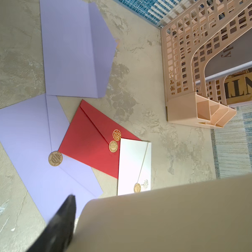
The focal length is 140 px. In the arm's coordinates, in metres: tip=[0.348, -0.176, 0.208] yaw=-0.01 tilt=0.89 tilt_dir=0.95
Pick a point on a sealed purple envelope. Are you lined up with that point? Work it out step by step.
Sealed purple envelope: pixel (29, 135)
Spot straight below the gripper: (49, 174)
Gap right in the image ≈ -0.038 m
Gap up in the image ≈ 0.061 m
Image right, in the arm's axes = (cos(yaw), sin(yaw)) = (cos(-0.01), sin(-0.01)) = (1.000, -0.010)
Image up, in the arm's axes = (-sin(yaw), cos(yaw)) = (0.010, 1.000)
Move = gap right × image right + gap up × image up = -0.038 × (1.000, -0.010) + 0.061 × (0.010, 1.000) = (-0.037, 0.061) m
Goal = tip + move = (0.348, -0.176) + (-0.037, 0.061) = (0.311, -0.115) m
Distance to move = √((-0.037)² + 0.061²) = 0.071 m
Lined up (within 0.02 m)? 0.071 ≥ 0.02, so no
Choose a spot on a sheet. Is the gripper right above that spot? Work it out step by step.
Sheet: pixel (134, 164)
Spot straight below the gripper: (49, 174)
Gap right in the image ≈ 0.197 m
Gap up in the image ≈ 0.009 m
Image right, in the arm's axes = (cos(yaw), sin(yaw)) = (cos(-0.01), sin(-0.01)) = (1.000, -0.010)
Image up, in the arm's axes = (-sin(yaw), cos(yaw)) = (0.010, 1.000)
Move = gap right × image right + gap up × image up = 0.197 × (1.000, -0.010) + 0.009 × (0.010, 1.000) = (0.197, 0.007) m
Goal = tip + move = (0.348, -0.176) + (0.197, 0.007) = (0.545, -0.169) m
Distance to move = √(0.197² + 0.007²) = 0.197 m
Lined up (within 0.02 m)? 0.197 ≥ 0.02, so no
